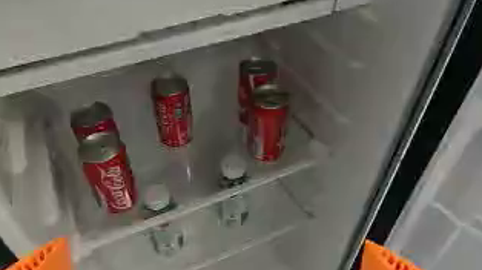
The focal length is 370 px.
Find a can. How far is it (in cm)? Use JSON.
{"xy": [108, 174], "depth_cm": 44.6}
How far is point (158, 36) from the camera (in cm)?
33.5
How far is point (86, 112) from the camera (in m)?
0.49
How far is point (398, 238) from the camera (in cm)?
41.6
